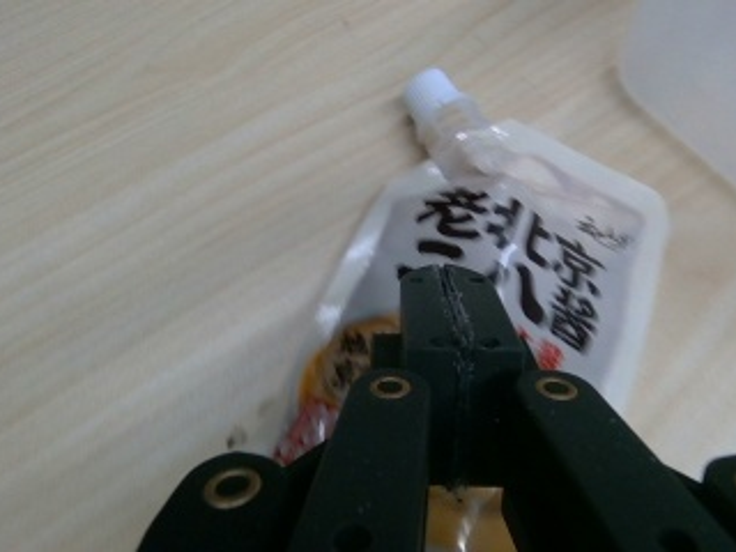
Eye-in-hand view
The distance of the spouted sauce pouch at (509, 244) from the surface at (203, 21) is about 15.0 centimeters.
The spouted sauce pouch at (509, 244) has a depth from the camera of 14.1 centimeters.
Depth-wise, of the surface at (709, 231) and the surface at (17, 54), the nearer is the surface at (709, 231).
Along the camera's viewing axis, the surface at (256, 290) is 15.7 centimeters out.
Looking through the camera, the surface at (481, 109) is about 17.8 centimeters away.
Between the surface at (203, 21) and the surface at (97, 415), the one that comes first in depth is the surface at (97, 415).
